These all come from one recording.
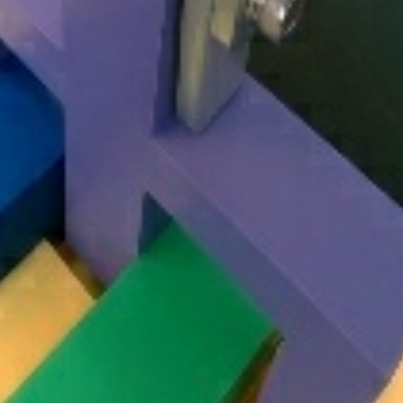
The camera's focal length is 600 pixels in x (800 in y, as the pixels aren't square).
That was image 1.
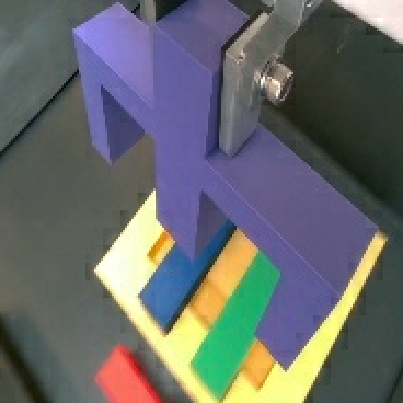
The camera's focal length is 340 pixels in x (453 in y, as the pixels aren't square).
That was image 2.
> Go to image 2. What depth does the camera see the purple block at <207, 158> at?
0.134 meters from the camera.
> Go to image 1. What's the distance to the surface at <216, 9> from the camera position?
Looks like 0.117 meters.
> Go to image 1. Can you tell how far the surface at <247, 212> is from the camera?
The camera is 0.138 meters from the surface at <247, 212>.
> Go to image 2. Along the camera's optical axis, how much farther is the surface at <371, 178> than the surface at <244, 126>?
The surface at <371, 178> sits 0.322 meters further back.
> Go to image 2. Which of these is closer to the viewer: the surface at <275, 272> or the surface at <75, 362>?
The surface at <275, 272>, it seems.
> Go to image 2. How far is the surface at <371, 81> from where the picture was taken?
That's 0.386 meters.
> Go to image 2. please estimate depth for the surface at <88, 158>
Estimated at 0.486 meters.
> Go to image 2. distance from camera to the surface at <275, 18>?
Roughly 0.105 meters.
